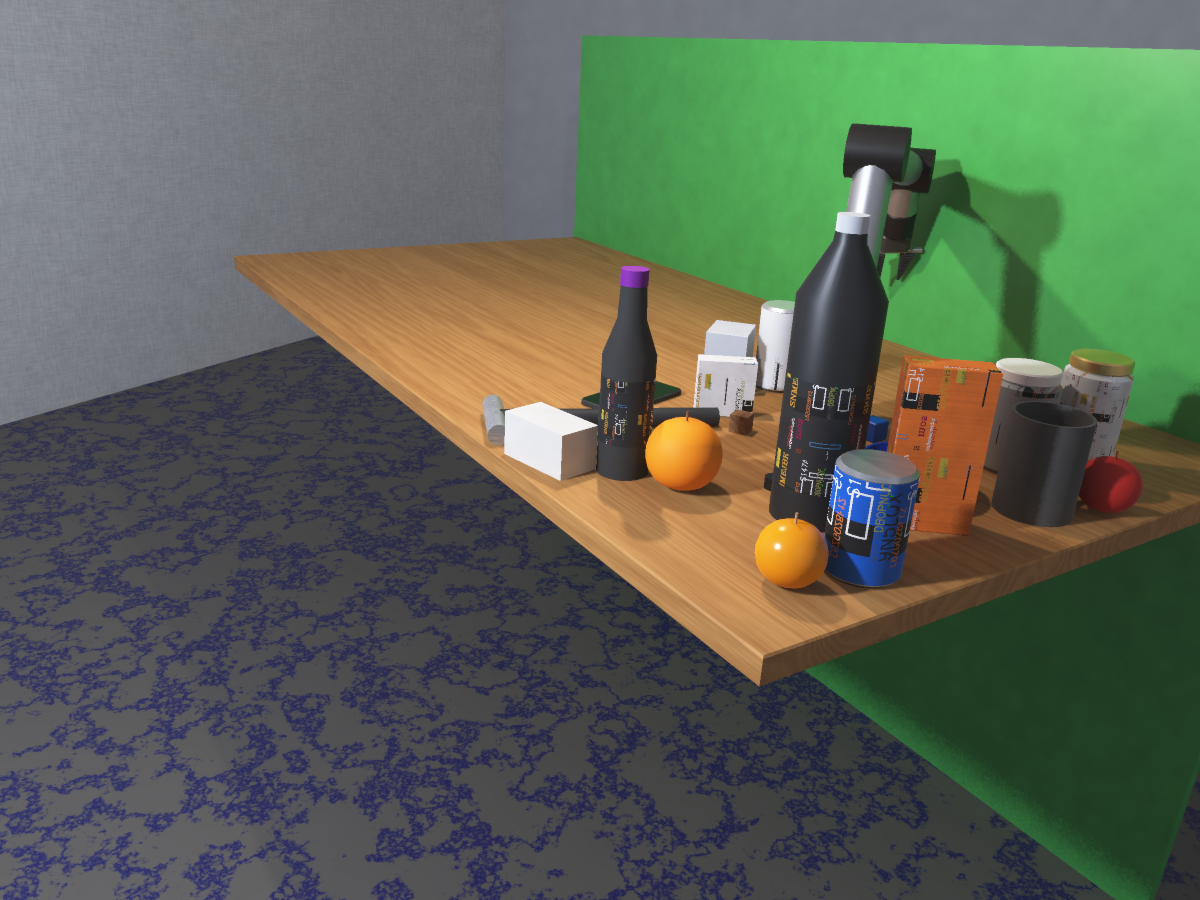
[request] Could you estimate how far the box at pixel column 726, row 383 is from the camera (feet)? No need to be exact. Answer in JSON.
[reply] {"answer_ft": 4}
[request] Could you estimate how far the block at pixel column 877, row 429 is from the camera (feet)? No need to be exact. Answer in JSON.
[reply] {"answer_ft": 4}
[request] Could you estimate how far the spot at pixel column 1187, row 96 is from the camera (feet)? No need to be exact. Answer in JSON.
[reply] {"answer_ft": 4}
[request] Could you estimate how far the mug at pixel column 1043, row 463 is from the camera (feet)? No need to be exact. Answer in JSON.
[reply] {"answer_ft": 3}
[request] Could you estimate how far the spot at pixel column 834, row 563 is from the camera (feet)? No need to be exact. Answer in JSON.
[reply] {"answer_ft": 3}
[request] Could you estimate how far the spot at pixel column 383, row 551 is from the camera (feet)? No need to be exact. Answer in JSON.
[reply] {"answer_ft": 8}
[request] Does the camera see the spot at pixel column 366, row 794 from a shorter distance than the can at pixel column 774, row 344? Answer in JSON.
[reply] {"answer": false}
